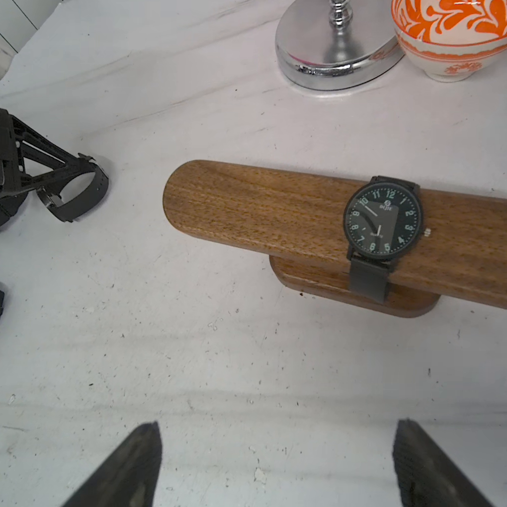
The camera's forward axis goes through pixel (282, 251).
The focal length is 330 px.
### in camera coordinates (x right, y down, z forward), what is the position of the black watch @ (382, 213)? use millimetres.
(65, -21, 199)

